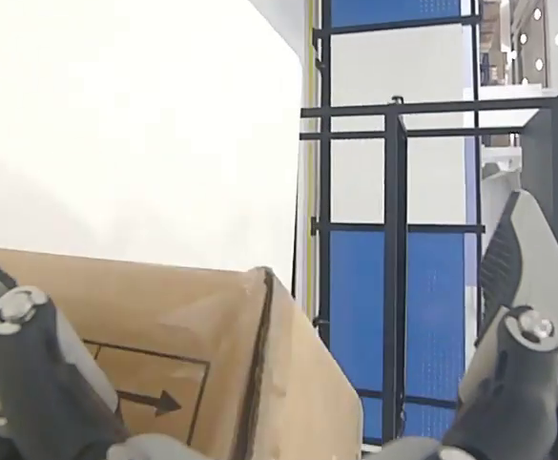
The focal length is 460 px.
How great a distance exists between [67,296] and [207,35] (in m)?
0.352

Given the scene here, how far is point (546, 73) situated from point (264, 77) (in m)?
5.212

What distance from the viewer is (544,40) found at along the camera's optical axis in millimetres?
4605

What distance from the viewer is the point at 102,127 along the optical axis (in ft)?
0.955

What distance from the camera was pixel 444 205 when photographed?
3.017 metres

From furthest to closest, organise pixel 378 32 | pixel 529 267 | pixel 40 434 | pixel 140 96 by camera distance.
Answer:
pixel 378 32 > pixel 140 96 > pixel 529 267 > pixel 40 434

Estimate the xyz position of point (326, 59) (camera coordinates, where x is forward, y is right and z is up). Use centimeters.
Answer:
(312.5, 33.7, 120.2)

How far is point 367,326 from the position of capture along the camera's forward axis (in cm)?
296.0

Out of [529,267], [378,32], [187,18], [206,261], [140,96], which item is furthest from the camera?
[378,32]

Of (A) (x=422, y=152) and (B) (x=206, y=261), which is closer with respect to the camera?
(B) (x=206, y=261)

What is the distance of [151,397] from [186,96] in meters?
0.318

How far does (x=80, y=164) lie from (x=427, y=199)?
2.992m

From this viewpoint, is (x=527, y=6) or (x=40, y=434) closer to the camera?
(x=40, y=434)

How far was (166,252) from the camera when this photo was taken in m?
0.381

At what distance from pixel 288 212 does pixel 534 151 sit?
65.6 cm

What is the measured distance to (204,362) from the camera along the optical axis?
0.123 m

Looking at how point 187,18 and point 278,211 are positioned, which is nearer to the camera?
point 187,18

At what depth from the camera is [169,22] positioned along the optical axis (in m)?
0.356

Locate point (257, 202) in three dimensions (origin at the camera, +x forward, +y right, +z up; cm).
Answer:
(59.1, -2.8, 3.5)

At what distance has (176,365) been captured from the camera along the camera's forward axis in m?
0.124

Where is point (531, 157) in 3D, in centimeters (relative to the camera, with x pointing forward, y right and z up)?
(104.1, 59.4, 16.7)

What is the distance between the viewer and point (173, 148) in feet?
1.241

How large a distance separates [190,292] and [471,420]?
8.1cm
